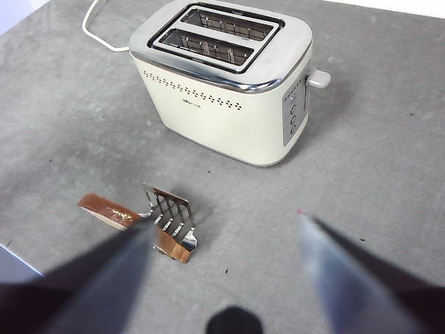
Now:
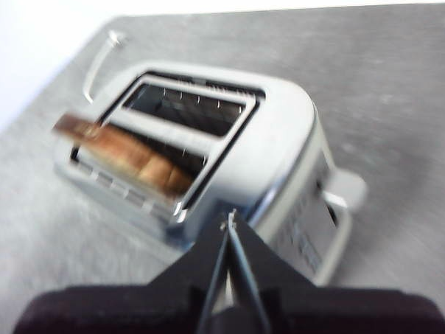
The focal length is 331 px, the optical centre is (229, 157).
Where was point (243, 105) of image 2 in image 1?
[272, 26]
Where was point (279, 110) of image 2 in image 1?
[292, 30]
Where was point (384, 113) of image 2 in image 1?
[329, 66]
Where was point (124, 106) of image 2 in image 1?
[181, 20]
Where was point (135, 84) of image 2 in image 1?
[188, 8]
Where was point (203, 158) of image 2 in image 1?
[250, 48]
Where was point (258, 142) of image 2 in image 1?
[282, 43]
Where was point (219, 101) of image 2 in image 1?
[253, 24]
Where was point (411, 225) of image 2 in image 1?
[340, 125]
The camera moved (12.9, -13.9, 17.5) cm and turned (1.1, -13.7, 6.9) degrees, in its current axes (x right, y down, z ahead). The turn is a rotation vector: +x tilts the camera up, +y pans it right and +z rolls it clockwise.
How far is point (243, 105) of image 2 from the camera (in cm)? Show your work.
In image 1: (272, 26)
Lens distortion: small
With the camera's turn undone = (272, 26) rotated by (-1.1, 13.7, -6.9) degrees = (339, 17)
Shift in x = 339 - 243 = 96 px
Pixels from centre = 339 - 229 = 110 px
Depth = (focal length · move right - pixels from centre · move ahead) / shift = (331 · 12.9 - 110 · 17.5) / 96 = (4269.9 - 1925) / 96 = 2344.9 / 96 = 24.4 cm
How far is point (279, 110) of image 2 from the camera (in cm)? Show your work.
In image 1: (292, 30)
Lens distortion: small
With the camera's turn undone = (292, 30) rotated by (-1.1, 13.7, -6.9) degrees = (362, 16)
Shift in y = 16 - 110 = -94 px
Pixels from centre = 16 - 157 = -141 px
Depth = (focal length · move down - pixels from centre · move ahead) / shift = (331 · (-13.9) - (-141) · 17.5) / (-94) = (-4600.9 - (-2467.5)) / (-94) = -2133.4 / (-94) = 22.7 cm
